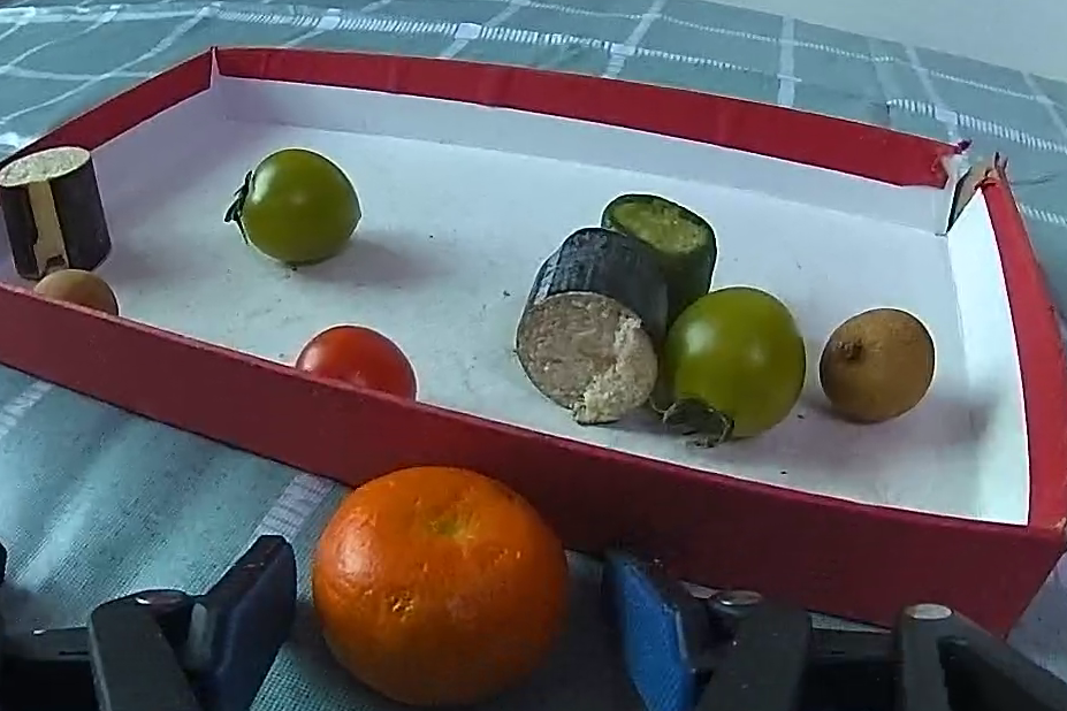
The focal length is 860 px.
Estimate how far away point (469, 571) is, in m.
0.123
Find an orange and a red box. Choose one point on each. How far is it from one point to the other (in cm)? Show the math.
Orange: at (435, 571), depth ~ 12.2 cm
Red box: at (858, 192), depth ~ 28.4 cm
Difference across the image ~ 17.5 cm
Depth difference = 28.4 - 12.2 = 16.2 cm
Total distance = sqrt(difference across the image**2 + depth difference**2) = sqrt(17.5**2 + 16.2**2) = 23.8 cm
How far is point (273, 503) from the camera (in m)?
0.188
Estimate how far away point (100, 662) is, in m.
0.078
